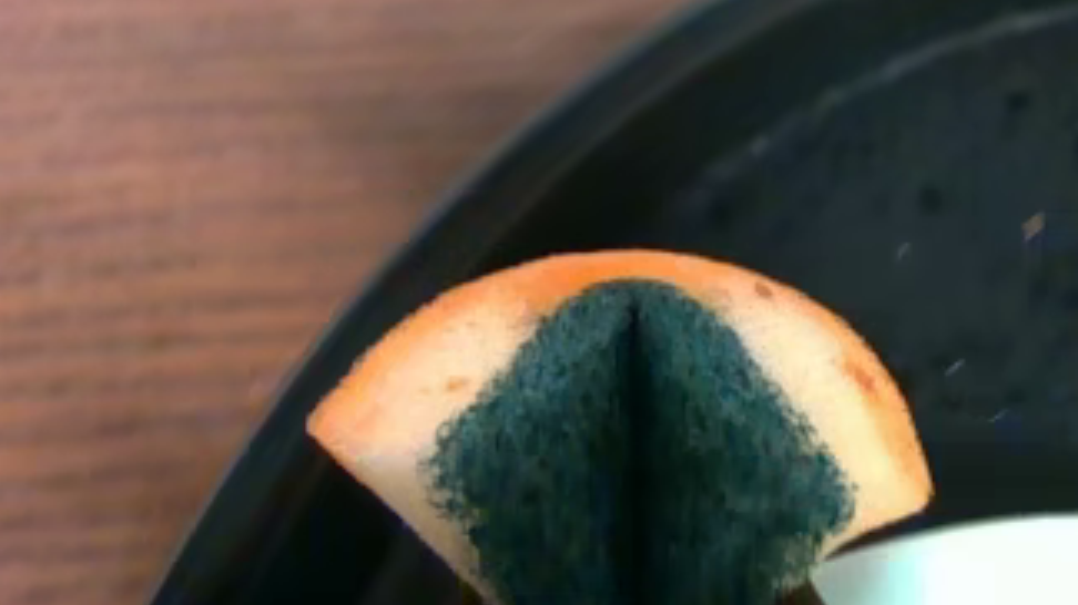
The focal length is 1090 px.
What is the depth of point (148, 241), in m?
0.156
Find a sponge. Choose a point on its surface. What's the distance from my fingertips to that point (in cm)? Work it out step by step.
Where the fingertips would meet: at (622, 534), depth ≈ 9.5 cm
Sponge: at (627, 430), depth ≈ 7.7 cm
Ahead = object depth − fingertip depth = 7.7 − 9.5 = -1.8 cm
Right of the fingertips ≈ 0.0 cm
Down from the fingertips ≈ -1.4 cm
Distance = √(ahead² + right² + down²) = √((-1.8)² + 0.0² + (-1.4)²) = 2.3 cm
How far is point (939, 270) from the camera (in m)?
0.158
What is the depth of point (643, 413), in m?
0.077
